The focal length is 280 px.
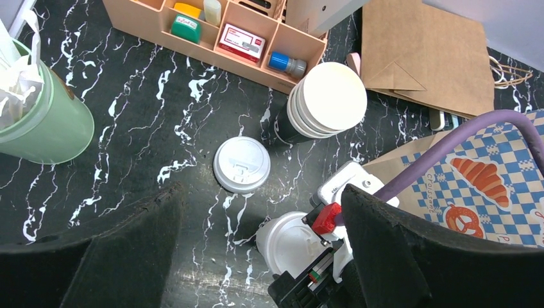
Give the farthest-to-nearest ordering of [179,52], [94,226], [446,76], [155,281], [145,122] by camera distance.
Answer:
[446,76]
[179,52]
[145,122]
[155,281]
[94,226]

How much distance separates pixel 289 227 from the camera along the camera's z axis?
339mm

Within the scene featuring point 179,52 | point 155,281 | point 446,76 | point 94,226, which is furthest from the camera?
point 446,76

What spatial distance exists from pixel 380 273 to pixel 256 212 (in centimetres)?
36.1

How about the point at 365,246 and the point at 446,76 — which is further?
the point at 446,76

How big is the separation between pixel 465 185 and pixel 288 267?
246 mm

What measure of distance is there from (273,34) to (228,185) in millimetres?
246

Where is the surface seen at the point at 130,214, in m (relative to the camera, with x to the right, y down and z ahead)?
(-0.048, 0.020, 0.096)

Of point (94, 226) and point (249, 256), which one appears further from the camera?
point (249, 256)

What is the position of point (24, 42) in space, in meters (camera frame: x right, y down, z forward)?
(-0.353, -0.166, 0.398)

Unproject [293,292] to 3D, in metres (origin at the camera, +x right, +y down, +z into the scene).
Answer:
(0.020, 0.101, 0.205)

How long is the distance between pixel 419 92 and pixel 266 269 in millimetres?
439

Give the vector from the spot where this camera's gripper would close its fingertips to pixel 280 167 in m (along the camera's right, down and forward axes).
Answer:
(0.025, 0.001, 0.327)

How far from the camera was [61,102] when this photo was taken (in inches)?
11.72

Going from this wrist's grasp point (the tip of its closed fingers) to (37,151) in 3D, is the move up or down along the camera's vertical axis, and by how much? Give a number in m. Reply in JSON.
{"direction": "up", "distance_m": 0.023}

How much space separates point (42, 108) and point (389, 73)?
0.52 m

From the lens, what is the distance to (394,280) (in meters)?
0.09

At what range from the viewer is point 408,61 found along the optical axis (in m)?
0.52

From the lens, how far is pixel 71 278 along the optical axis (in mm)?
63

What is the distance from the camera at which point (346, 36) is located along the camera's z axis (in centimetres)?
56.6

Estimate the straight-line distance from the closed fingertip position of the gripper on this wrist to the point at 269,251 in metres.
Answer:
0.21

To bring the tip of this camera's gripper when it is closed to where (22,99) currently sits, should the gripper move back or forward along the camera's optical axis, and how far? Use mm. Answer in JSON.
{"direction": "forward", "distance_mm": 59}

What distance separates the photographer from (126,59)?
43.4 cm

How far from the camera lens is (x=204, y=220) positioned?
428 mm

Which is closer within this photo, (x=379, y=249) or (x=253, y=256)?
(x=379, y=249)

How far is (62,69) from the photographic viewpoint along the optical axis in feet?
1.33

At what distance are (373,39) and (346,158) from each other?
0.24m
